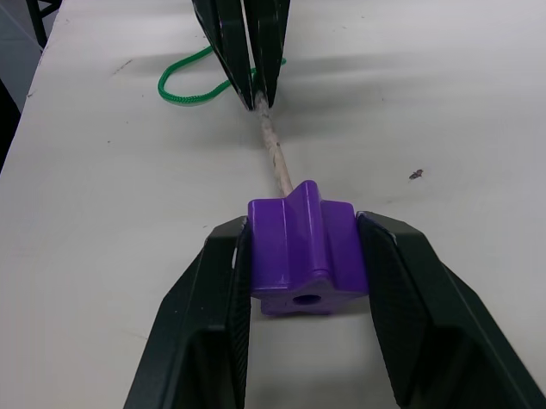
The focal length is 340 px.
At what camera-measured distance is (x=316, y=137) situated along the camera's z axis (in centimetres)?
13.6

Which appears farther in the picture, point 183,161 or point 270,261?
point 183,161

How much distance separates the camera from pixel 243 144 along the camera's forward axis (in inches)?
5.38

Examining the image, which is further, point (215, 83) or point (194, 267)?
point (215, 83)

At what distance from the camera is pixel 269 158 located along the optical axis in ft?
0.43

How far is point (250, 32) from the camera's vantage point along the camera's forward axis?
12.0cm

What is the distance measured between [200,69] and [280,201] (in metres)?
0.10

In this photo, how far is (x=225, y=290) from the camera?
6.4 centimetres

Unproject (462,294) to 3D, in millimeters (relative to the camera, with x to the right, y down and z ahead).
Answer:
(35, 17, 63)

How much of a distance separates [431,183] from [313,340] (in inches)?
2.91

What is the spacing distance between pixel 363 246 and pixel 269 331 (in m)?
0.04

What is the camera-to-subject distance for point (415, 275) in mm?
64

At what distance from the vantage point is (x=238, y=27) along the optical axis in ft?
0.37

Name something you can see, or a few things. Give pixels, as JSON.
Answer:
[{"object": "loose green cord", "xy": [189, 100]}]

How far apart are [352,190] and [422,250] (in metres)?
0.05

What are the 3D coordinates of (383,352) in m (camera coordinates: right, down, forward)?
(0.026, 0.034, 0.078)

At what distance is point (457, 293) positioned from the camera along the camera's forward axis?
0.06 meters

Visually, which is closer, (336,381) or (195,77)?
(336,381)
